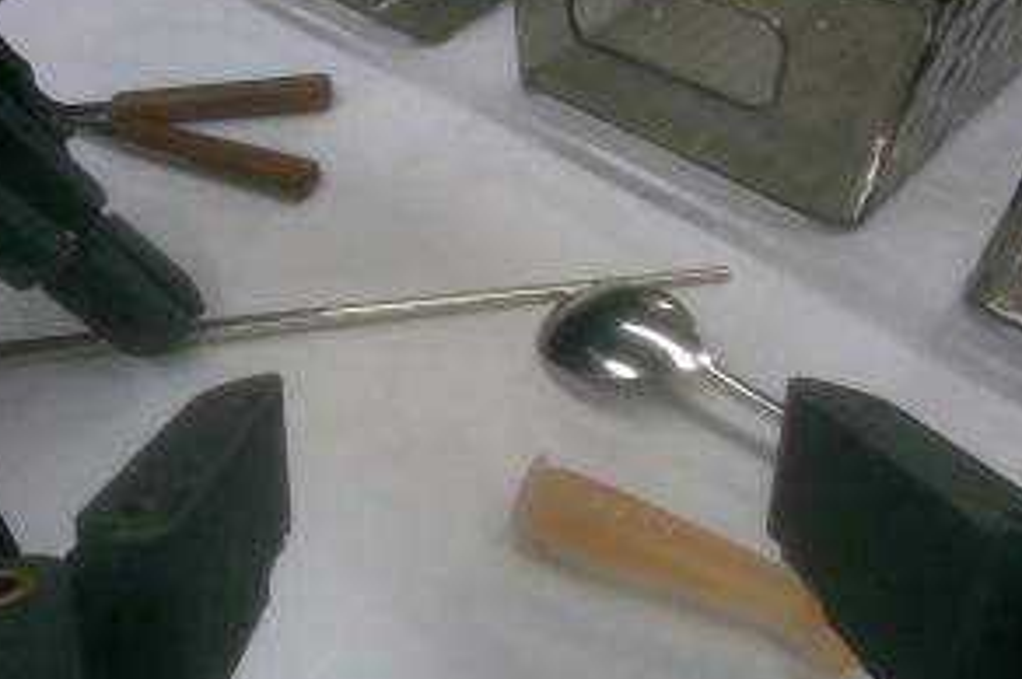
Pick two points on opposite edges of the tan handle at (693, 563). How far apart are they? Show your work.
Physical size ≈ 1.6 cm
Edges: (679, 596), (707, 532)
Size in the image = √((707 - 679)² + (596 - 532)²) = 70 px
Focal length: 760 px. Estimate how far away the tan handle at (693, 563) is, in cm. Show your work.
Depth = focal length × physical size / size in the image = 760 × 1.6 / 70 = 17.4 cm
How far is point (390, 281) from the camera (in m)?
0.255
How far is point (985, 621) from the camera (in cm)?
6.7
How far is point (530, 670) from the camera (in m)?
0.172
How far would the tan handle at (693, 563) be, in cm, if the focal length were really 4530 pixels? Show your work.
Depth = focal length × physical size / size in the image = 4530 × 1.6 / 70 = 103.5 cm
